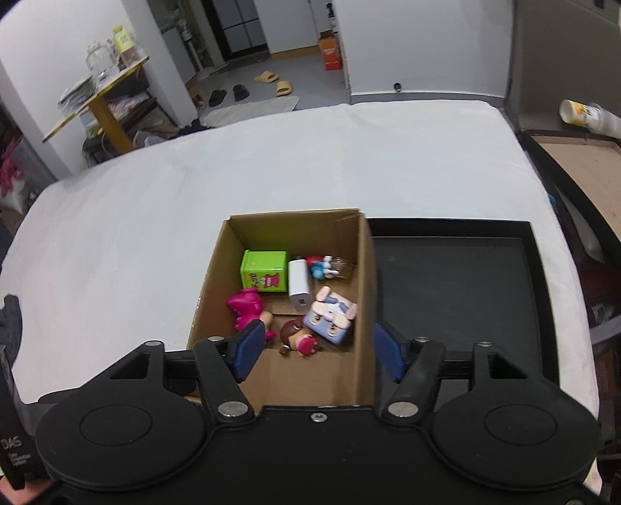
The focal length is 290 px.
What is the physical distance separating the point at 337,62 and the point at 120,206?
1871mm

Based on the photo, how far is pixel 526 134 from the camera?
0.440 metres

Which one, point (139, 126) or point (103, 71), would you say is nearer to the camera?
point (103, 71)

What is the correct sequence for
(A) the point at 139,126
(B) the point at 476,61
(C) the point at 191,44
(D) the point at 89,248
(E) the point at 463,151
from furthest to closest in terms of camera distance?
1. (C) the point at 191,44
2. (A) the point at 139,126
3. (B) the point at 476,61
4. (D) the point at 89,248
5. (E) the point at 463,151

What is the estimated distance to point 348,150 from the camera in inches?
19.90

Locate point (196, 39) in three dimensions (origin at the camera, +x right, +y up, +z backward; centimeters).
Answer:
(-134.0, 237.8, -228.8)

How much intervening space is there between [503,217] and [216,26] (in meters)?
3.486

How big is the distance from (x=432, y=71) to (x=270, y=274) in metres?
1.505

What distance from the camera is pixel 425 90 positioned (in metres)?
1.330

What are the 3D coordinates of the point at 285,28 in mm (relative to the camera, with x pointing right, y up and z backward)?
(-308, 2058, -1999)

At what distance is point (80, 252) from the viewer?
20.88 inches

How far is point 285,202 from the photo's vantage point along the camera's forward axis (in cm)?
45.8

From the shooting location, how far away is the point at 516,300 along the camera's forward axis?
28.6cm

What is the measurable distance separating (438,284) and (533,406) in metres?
0.290

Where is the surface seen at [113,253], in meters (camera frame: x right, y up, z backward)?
(-0.425, 0.009, -0.491)

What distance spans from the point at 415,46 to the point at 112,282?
1569mm

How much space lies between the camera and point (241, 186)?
50.8 cm

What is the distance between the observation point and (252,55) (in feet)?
8.431

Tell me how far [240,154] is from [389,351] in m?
0.577

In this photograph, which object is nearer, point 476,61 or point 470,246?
point 470,246

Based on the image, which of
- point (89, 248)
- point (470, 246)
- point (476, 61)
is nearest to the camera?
point (470, 246)

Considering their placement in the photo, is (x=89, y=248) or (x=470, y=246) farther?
(x=89, y=248)

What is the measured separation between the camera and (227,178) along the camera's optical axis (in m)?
0.535
